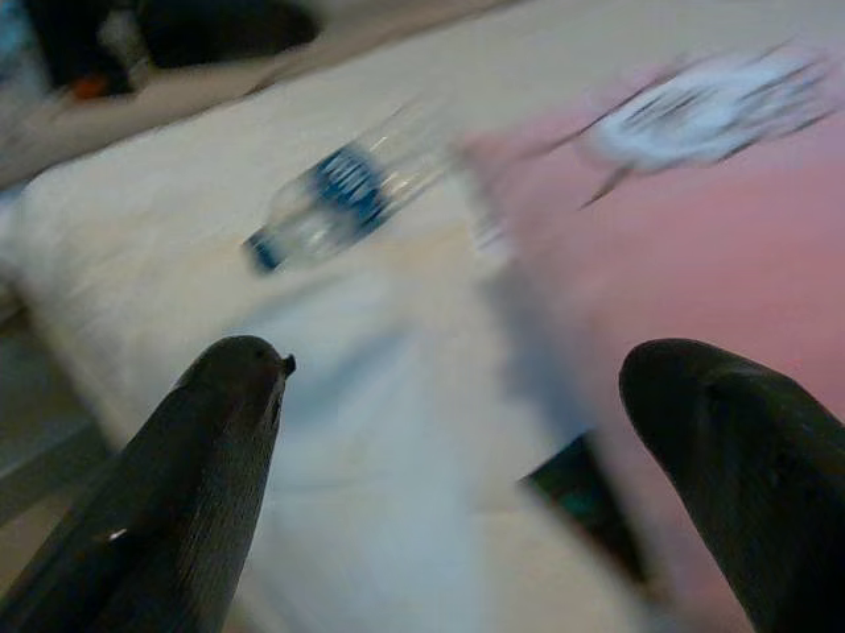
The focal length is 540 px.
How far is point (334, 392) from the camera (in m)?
0.316
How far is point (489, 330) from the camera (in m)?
0.333
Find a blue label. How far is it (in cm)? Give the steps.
Pixel: (347, 178)
Edges: (329, 157), (374, 220)
Span in the image = sqrt((374 - 329)**2 + (220 - 157)**2) = 77 px
Actual span ~ 5.9 cm
Depth = focal length * actual span / span in the image = 540 * 5.9 / 77 = 41.4 cm
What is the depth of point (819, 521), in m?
0.061
